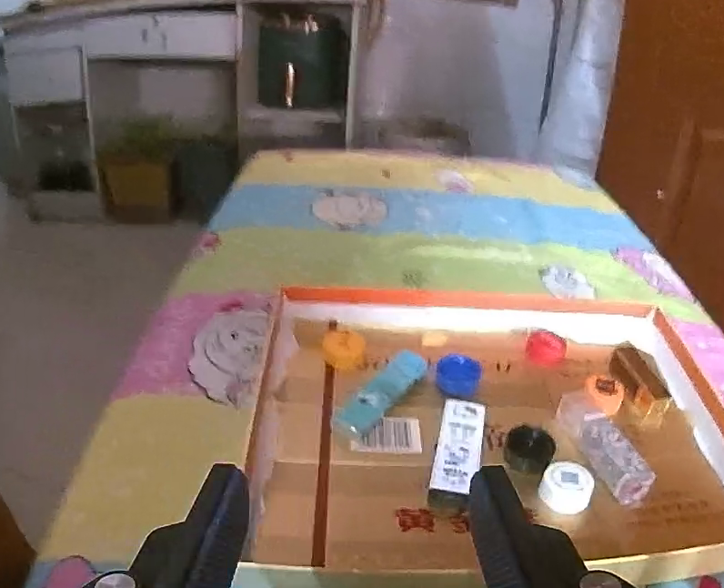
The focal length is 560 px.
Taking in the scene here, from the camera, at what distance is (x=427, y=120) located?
1.896 m

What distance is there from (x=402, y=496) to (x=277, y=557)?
0.077m

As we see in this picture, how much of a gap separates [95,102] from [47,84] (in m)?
0.182

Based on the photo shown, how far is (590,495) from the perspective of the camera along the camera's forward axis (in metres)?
0.273

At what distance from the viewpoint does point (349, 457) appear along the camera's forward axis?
30.9 cm

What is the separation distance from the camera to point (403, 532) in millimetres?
256

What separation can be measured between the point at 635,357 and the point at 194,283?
36.3 cm

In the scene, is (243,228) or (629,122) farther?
(629,122)

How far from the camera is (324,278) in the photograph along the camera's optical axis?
0.485m

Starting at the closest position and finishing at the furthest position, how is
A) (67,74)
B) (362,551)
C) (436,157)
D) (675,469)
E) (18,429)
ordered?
(362,551)
(675,469)
(436,157)
(18,429)
(67,74)

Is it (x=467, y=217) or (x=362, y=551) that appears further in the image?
(x=467, y=217)

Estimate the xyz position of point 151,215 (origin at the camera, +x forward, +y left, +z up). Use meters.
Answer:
(1.740, 0.688, 0.264)

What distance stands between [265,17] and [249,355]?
1453mm

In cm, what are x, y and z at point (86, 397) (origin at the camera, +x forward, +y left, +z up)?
(110.5, 60.1, -21.7)

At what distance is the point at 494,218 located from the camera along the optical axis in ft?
2.007

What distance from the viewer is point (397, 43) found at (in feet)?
6.155

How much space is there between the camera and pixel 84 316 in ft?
4.445
